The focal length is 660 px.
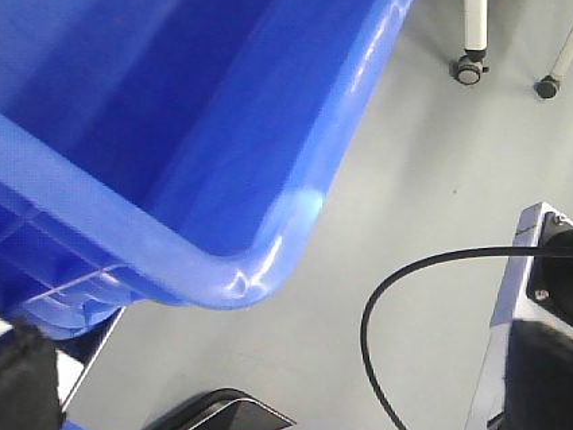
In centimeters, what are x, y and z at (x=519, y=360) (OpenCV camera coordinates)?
(3.7, 2.3, 10.7)

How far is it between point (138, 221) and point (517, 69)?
1.725m

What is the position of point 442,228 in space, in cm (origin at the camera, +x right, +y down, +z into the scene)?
(33.8, 2.9, 143.8)

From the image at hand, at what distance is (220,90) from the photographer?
0.372 metres

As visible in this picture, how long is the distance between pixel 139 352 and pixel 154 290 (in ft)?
2.916

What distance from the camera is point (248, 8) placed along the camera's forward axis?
40.5 cm

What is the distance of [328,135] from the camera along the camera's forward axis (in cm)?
21.1

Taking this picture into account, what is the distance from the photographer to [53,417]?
0.104 metres

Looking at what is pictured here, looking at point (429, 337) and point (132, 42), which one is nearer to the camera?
point (132, 42)

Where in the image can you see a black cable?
[366,332]

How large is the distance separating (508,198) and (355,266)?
489mm

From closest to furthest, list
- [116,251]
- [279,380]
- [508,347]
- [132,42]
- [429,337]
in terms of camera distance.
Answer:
[508,347]
[116,251]
[132,42]
[279,380]
[429,337]

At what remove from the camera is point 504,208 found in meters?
1.548

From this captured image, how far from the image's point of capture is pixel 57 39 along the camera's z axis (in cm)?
33.5

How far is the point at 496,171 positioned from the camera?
61.92 inches

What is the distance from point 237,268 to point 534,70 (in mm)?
1758

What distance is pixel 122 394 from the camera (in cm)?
100.1

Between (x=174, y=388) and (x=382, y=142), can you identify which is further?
(x=382, y=142)
